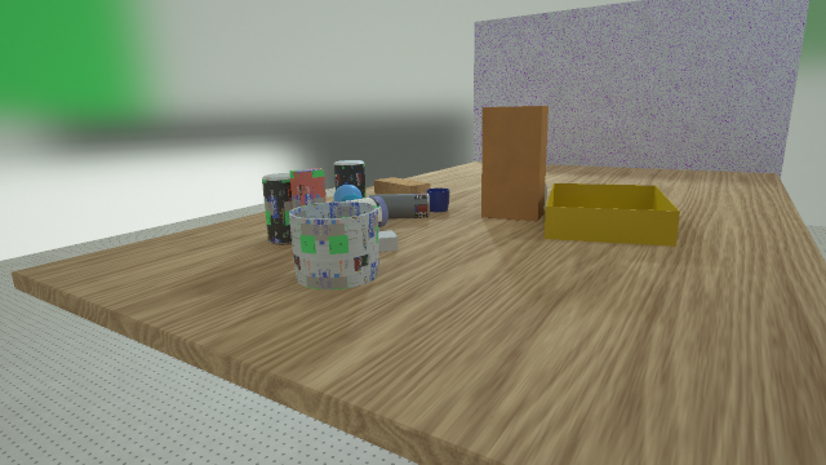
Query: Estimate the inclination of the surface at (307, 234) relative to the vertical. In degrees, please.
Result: 1°
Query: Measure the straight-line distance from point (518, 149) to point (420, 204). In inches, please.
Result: 9.1 inches
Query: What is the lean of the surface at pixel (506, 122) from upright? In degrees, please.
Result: 0°
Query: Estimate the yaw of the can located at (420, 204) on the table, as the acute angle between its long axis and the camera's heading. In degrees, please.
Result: 90°
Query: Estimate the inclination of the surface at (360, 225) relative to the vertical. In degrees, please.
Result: 0°
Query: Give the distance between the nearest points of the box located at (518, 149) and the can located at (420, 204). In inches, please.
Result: 4.4 inches
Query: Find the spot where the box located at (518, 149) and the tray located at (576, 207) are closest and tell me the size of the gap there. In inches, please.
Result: 0.6 inches
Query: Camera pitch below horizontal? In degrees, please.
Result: 14°
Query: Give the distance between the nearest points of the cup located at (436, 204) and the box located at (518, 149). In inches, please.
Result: 3.5 inches
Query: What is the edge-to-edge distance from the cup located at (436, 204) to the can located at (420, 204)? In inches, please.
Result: 1.0 inches
